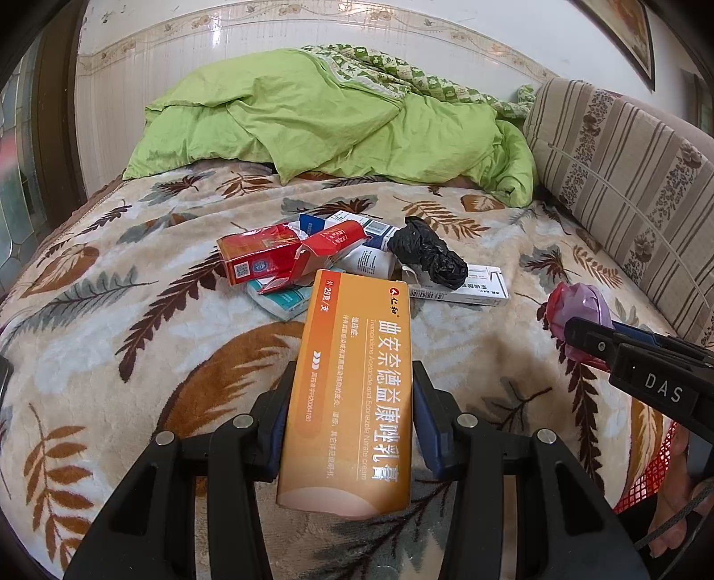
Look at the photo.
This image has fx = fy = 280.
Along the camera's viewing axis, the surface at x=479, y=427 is 71 mm out.
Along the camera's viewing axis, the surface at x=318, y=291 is 122 mm out.
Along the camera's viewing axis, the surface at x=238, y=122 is 444 mm out.
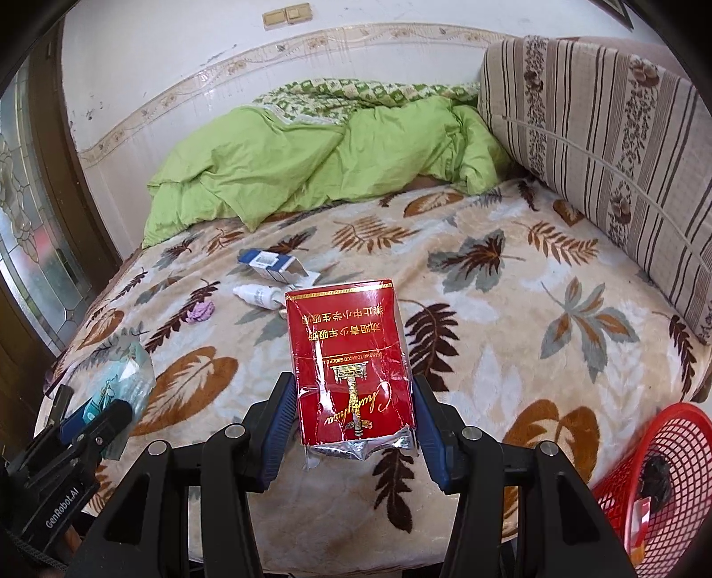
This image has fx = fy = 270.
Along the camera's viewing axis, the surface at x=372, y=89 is 633 mm out.
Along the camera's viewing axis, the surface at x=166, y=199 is 645 mm out.
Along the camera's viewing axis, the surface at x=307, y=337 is 120 mm out.
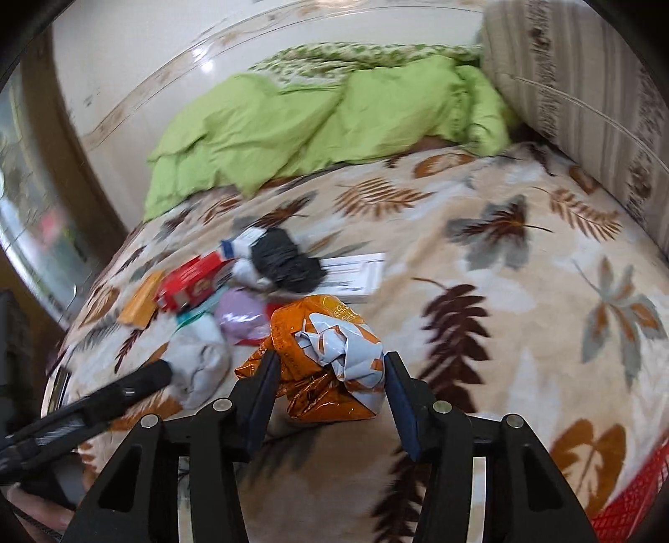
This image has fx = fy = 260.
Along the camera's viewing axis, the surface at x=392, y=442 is 138 mm out.
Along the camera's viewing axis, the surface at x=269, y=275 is 241 mm out.
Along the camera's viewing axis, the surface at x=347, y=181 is 457 mm out.
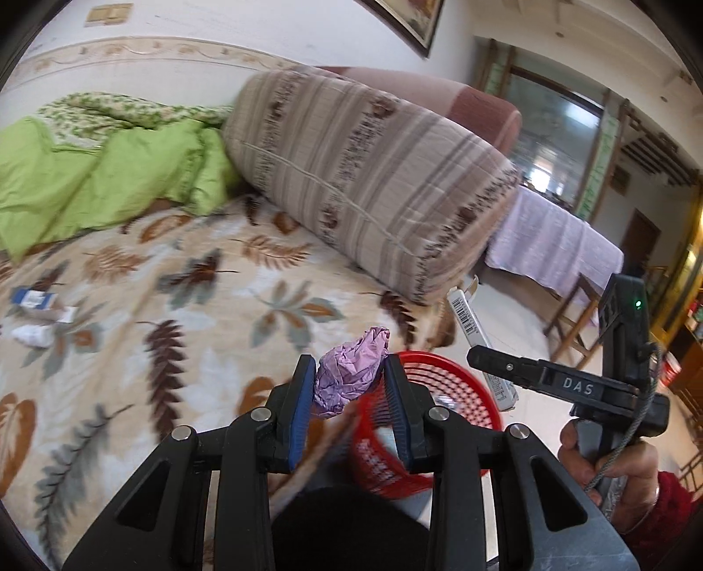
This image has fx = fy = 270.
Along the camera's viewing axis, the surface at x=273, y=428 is 77 mm out.
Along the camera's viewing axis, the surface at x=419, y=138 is 405 mm out.
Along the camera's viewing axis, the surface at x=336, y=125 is 483 mm out.
